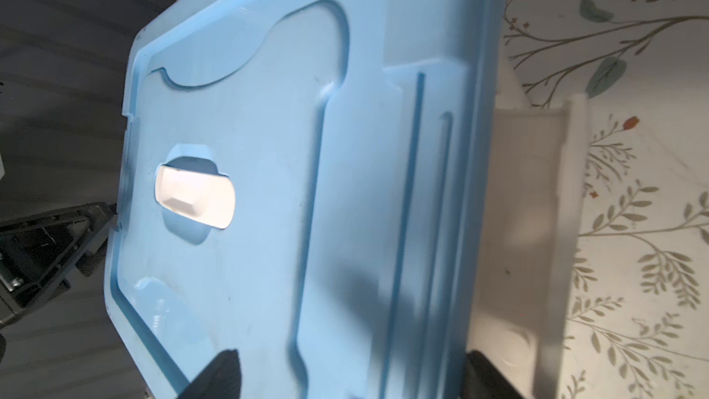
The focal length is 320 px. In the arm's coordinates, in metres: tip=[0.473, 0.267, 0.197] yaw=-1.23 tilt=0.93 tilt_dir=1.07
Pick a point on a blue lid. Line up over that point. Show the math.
Blue lid: at (308, 90)
Where the gripper would land: (358, 363)
Gap right in the picture ≈ -0.017 m
Gap up in the picture ≈ 0.088 m
Picture right, in the arm's axes = (cos(yaw), sin(yaw)) = (cos(-1.23), sin(-1.23)) = (0.334, -0.942)
Picture up, in the arm's axes = (-sin(yaw), cos(yaw)) = (0.942, 0.334)
Move = gap right × picture right + gap up × picture up = -0.017 × (0.334, -0.942) + 0.088 × (0.942, 0.334) = (0.077, 0.045) m
Target = tip + move = (0.473, 0.267) + (0.077, 0.045) = (0.550, 0.312) m
Length of the move = √(0.077² + 0.045²) = 0.089 m
Lined up before the move (within 0.02 m)? 0.089 ≥ 0.02, so no
